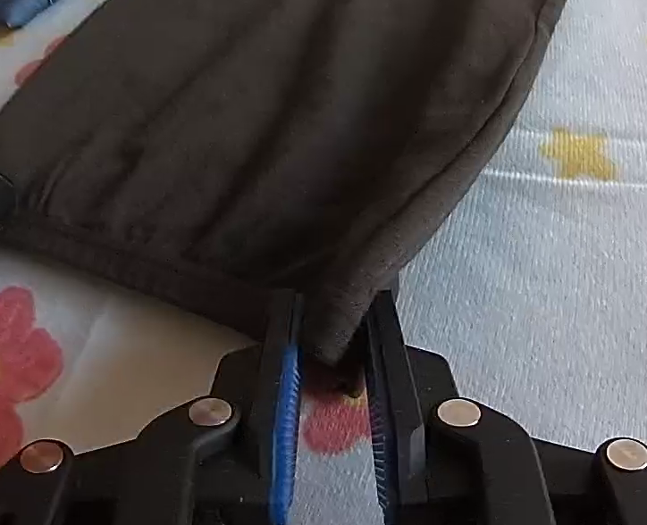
Prompt: In this image, which is closer: the surface at (588, 150) or the surface at (573, 462)?
(a) the surface at (573, 462)
(b) the surface at (588, 150)
Response: (a) the surface at (573, 462)

Prompt: I'd like the distance from the camera to the surface at (379, 141).
(a) 66.2 centimetres
(b) 9.1 centimetres
(c) 17.6 centimetres
(d) 34.1 centimetres
Response: (c) 17.6 centimetres

Prompt: Is the surface at (332, 76) in excess of 30 centimetres from the lens?
(a) No
(b) Yes
Response: (a) No

Prompt: Which is farther from the spot the photo was taken from, the surface at (572, 337) or the surface at (1, 243)?
(a) the surface at (572, 337)
(b) the surface at (1, 243)
Response: (b) the surface at (1, 243)

Prompt: the camera and the surface at (441, 158) more than 7.9 centimetres apart?
(a) Yes
(b) No
Response: (a) Yes

